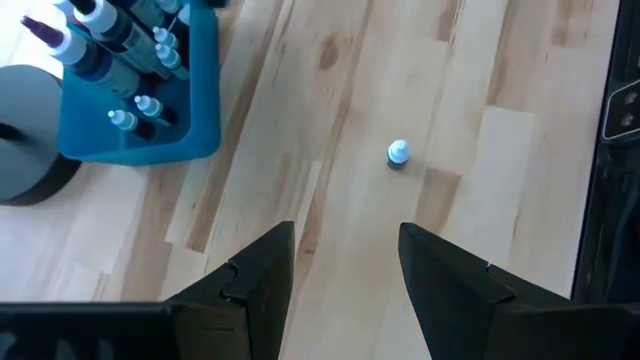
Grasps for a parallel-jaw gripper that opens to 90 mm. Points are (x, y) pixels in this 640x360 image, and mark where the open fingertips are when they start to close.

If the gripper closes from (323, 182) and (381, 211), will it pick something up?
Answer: No

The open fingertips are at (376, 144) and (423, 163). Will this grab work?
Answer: Yes

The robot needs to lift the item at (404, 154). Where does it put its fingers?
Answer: [[392, 190], [400, 127]]

